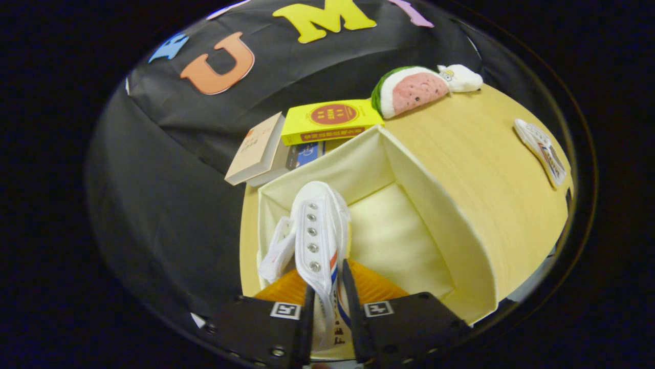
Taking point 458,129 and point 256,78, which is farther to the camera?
point 256,78

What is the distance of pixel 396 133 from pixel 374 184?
203 millimetres

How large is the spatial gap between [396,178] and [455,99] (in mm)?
464

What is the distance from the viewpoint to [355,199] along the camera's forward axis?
12.52 inches

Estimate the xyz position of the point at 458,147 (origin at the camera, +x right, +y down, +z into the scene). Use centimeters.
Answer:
(28.9, -10.3, 28.5)

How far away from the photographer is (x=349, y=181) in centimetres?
26.9

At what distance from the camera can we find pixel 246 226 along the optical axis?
0.445 meters

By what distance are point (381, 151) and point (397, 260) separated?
200 millimetres

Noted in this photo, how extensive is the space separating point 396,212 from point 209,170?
0.844 m

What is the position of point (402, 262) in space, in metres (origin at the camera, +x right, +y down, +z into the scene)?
(0.115, 0.140, 0.225)

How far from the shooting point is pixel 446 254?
0.180m

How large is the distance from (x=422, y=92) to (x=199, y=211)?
1010 millimetres

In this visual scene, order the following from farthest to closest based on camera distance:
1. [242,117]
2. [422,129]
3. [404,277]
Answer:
[242,117] → [422,129] → [404,277]

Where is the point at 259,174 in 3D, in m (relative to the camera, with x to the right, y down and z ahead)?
(-0.186, -0.037, 0.391)

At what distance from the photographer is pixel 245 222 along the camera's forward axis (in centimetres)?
45.8

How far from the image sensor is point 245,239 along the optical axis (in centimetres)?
41.9

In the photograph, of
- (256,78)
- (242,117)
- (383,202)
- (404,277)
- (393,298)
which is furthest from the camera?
(242,117)

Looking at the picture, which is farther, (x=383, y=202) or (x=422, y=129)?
(x=422, y=129)

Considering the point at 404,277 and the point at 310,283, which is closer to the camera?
the point at 310,283

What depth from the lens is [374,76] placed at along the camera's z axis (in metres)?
0.508

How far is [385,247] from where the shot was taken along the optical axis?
253mm

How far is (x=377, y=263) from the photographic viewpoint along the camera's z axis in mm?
243

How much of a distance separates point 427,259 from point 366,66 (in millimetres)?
727
